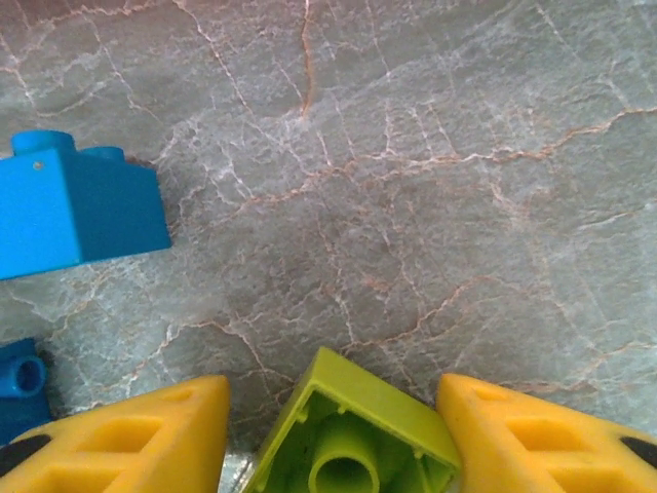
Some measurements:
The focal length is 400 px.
<question>To group a napkin with the blue brick at pixel 76,207, which side of the photo, right or left, should it be placed on?
a) left
b) right</question>
<answer>a</answer>
<question>Seen from the camera, which direction should I sweep my arm to get from the blue brick at pixel 76,207 over to the adjoining green brick at pixel 350,433: right or left?
a) left
b) right</question>
<answer>b</answer>
